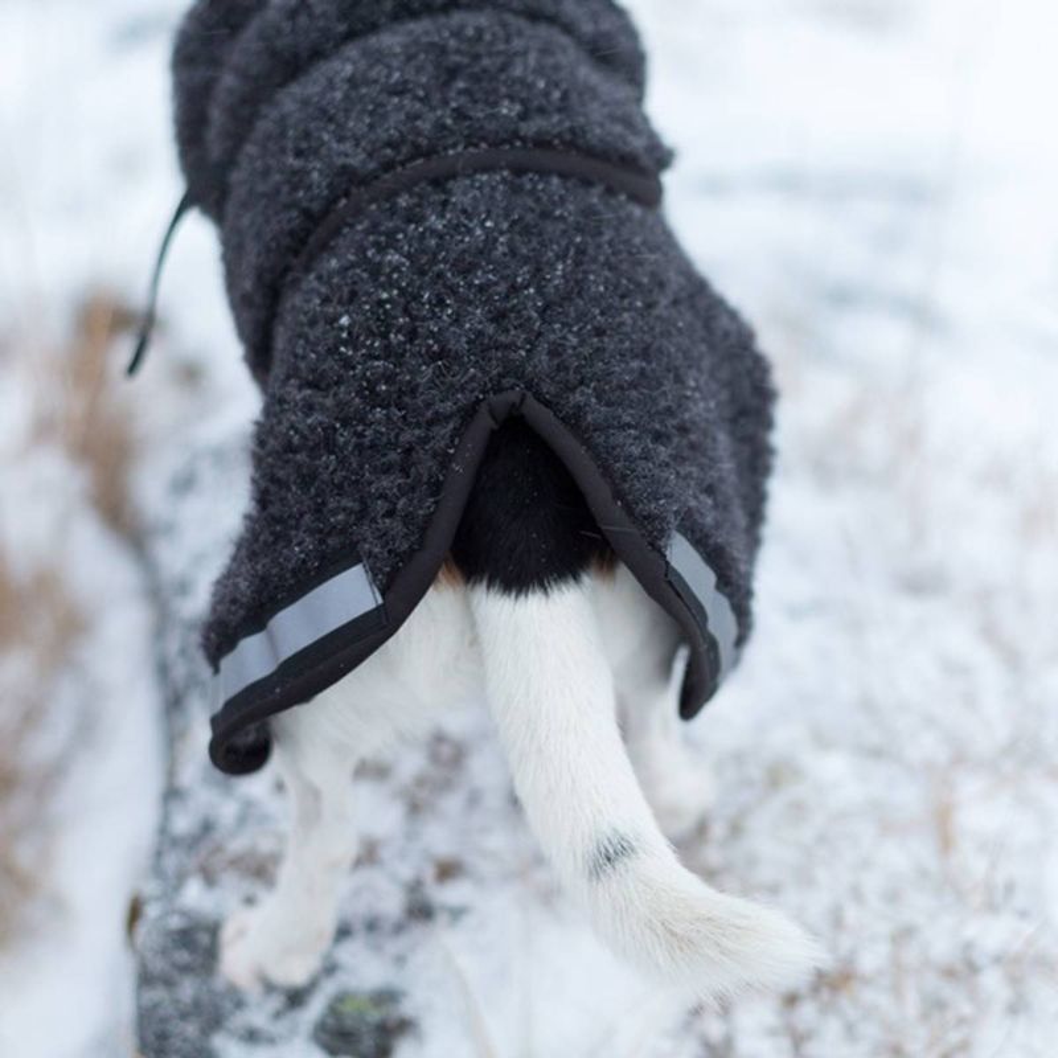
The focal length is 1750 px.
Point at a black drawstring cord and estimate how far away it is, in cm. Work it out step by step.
Pixel: (155, 287)
Edge pixels: (131, 376), (185, 192)
Apparent size = sqrt((185 - 131)**2 + (376 - 192)**2) = 192 px
Physical size ~ 10.0 cm
Depth = focal length * physical size / apparent size = 1750 * 10.0 / 192 = 91.1 cm
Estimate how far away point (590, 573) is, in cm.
67.0
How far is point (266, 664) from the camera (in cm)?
65.3
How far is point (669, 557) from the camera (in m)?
0.644
